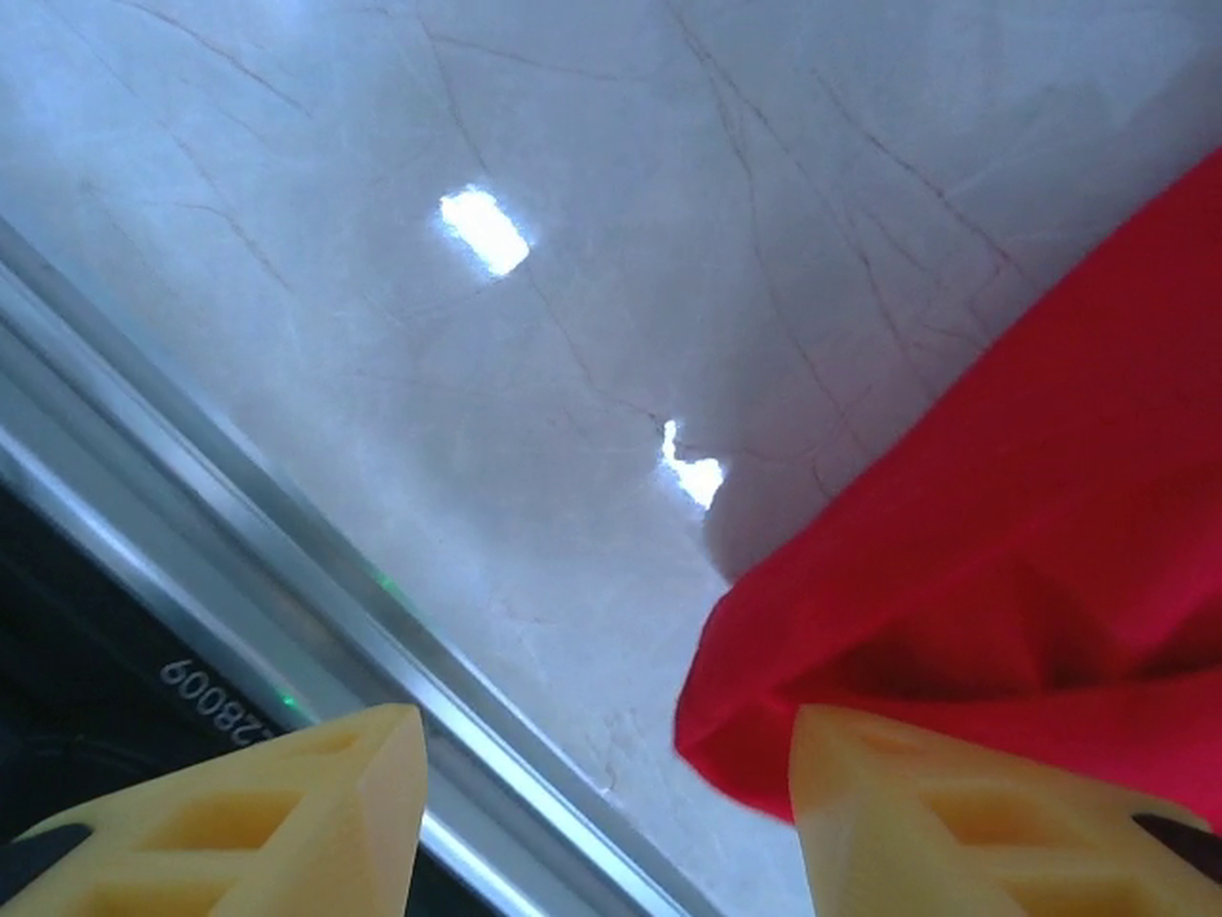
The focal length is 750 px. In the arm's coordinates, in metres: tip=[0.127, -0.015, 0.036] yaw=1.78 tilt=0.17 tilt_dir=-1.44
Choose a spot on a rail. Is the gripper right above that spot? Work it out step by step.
Rail: pixel (289, 574)
Spot straight below the gripper: (633, 614)
Error right in the image ≈ -0.071 m
Error up in the image ≈ -0.012 m (as if seen from straight overhead; perspective puts the point's pixel above the landing spot)
Image right, in the arm's axes = (cos(yaw), sin(yaw)) = (cos(1.78), sin(1.78)) = (-0.208, 0.978)
Image up, in the arm's axes = (-sin(yaw), cos(yaw)) = (-0.978, -0.208)
Move = error right * image right + error up * image up = -0.071 * (-0.208, 0.978) + (-0.012) * (-0.978, -0.208) = (0.027, -0.067) m
Target = tip + move = (0.127, -0.015) + (0.027, -0.067) = (0.154, -0.082) m
Length of the move = sqrt(0.027^2 + (-0.067)^2) = 0.072 m
Lined up (within 0.02 m)? 0.072 >= 0.02, so no
